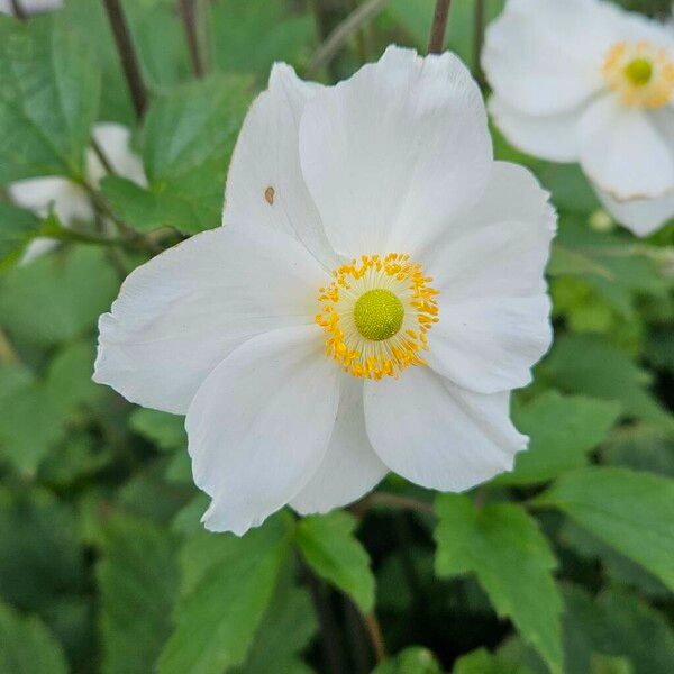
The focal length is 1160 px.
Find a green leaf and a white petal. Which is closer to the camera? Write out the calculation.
Green leaf: at (504, 566), depth: about 21.4 cm
White petal: at (202, 310), depth: about 18.1 cm
Comparison: 18.1 < 21.4
Closer: white petal
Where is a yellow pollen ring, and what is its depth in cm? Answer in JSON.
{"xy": [378, 315], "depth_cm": 19.1}
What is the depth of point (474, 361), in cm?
19.1
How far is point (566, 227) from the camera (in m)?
0.288
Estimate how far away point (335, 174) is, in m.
0.184
